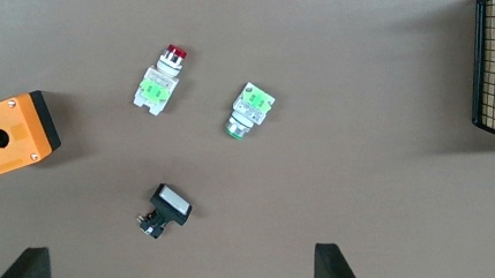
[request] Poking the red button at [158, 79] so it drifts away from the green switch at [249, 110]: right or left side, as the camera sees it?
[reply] right
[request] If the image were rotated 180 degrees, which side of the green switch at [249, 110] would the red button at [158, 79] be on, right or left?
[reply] right
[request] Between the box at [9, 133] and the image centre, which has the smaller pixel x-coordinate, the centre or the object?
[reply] the object
